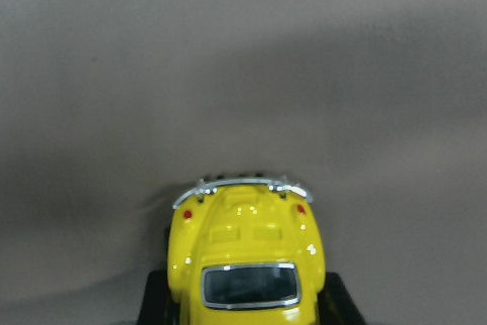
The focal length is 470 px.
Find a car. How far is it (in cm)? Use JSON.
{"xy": [244, 281], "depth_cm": 12.9}
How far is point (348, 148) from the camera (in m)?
0.150
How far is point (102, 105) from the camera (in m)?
0.145
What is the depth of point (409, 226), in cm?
15.7
